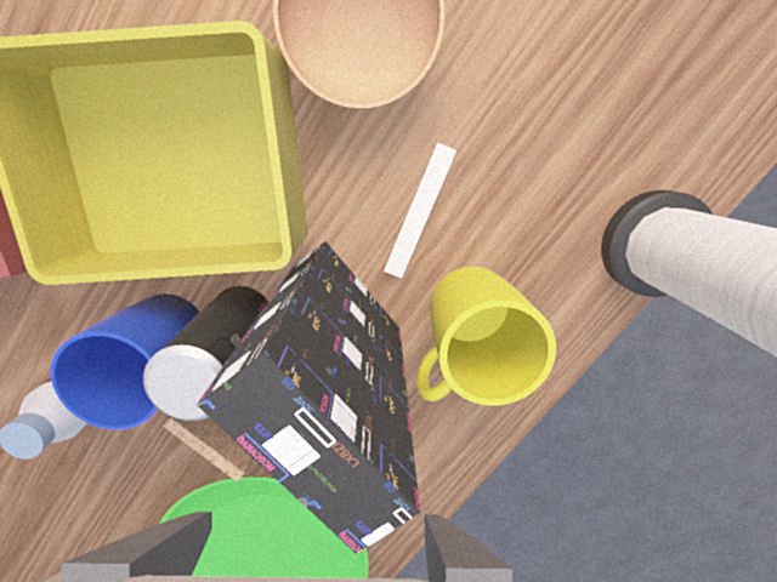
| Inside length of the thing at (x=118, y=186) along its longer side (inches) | 6.8 in |
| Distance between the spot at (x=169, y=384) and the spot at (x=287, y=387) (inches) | 5.4 in |
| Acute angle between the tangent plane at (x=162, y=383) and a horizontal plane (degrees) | 0° |
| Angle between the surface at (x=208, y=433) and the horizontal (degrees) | 90° |
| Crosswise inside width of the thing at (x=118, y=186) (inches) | 5.6 in |
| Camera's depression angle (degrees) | 72° |
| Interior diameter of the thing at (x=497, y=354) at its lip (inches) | 2.8 in |
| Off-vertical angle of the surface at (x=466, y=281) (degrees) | 2° |
